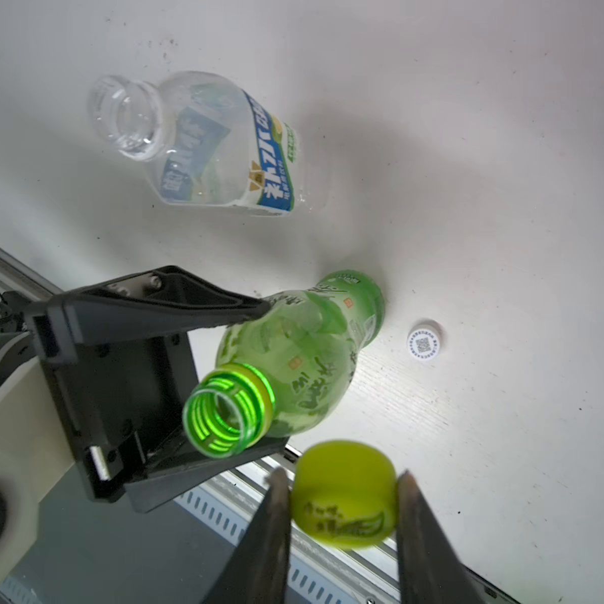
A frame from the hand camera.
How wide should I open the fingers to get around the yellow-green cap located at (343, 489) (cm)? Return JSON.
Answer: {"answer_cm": 2.6}
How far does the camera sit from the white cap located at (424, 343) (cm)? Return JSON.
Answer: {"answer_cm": 30.4}
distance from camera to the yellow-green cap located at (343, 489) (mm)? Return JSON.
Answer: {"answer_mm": 82}
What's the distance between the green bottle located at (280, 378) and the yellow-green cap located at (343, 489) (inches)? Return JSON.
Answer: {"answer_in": 2.5}
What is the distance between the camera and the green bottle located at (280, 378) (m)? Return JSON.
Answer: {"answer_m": 0.139}
